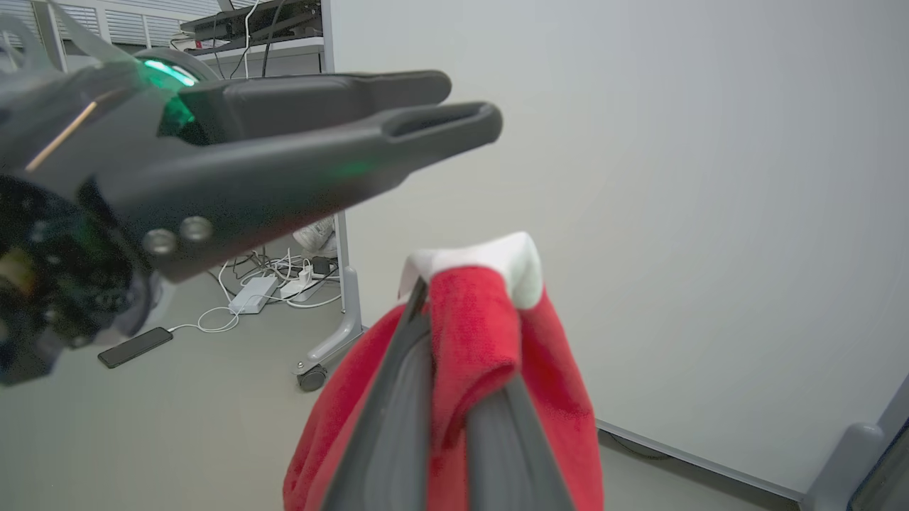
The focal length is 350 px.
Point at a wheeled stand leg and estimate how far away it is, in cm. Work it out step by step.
Position in the image: (310, 373)
Endpoints: (307, 391), (358, 290)
Size in pixels = sqrt((358 - 307)^2 + (391 - 290)^2) = 113 px
Real size: about 26.5 cm
Distance = focal length * real size / size in pixels = 350 * 26.5 / 113 = 82.1 cm
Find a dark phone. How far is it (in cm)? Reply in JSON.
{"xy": [128, 350], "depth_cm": 92.1}
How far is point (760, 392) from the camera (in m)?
0.509
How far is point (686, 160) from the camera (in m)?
0.466
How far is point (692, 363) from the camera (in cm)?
54.7
